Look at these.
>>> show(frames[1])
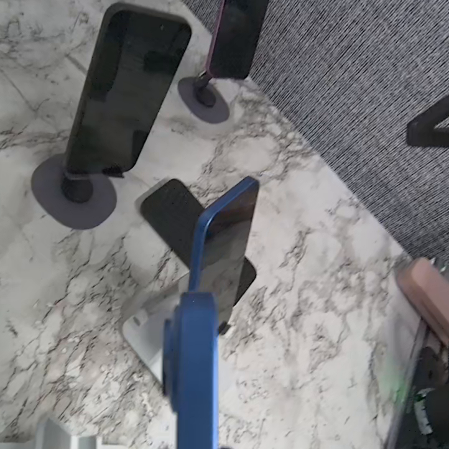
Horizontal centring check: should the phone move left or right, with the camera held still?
right
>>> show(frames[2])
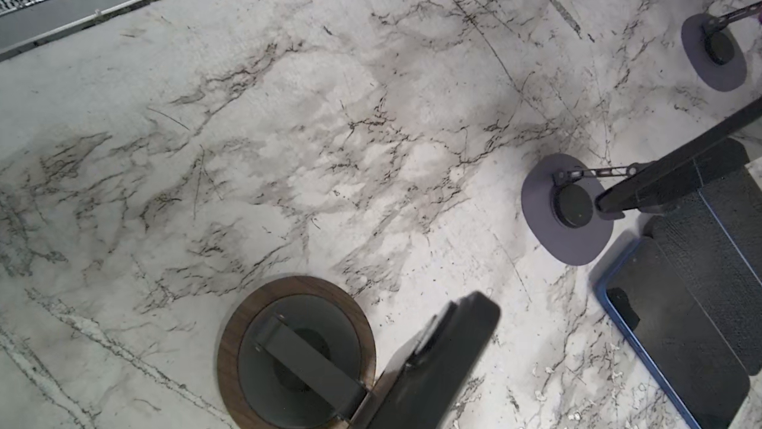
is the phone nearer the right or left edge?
right
